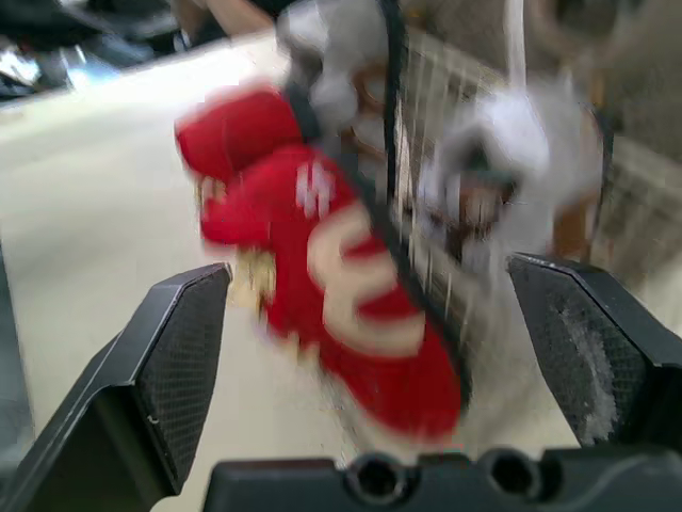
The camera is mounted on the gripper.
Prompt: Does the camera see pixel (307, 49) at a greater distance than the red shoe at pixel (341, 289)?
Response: Yes.

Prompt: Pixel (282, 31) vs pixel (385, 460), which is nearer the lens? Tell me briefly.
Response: Pixel (385, 460).

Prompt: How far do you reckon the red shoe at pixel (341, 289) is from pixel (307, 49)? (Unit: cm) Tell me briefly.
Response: 13.5 centimeters

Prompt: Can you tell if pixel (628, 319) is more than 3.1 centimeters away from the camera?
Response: Yes.

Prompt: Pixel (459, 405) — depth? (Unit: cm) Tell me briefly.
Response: The camera is 16.8 centimeters from pixel (459, 405).

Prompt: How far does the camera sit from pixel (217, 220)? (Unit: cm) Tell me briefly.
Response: It's 16.6 centimeters away.

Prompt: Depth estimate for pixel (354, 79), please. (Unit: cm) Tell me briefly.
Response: 22.6 centimeters from the camera.

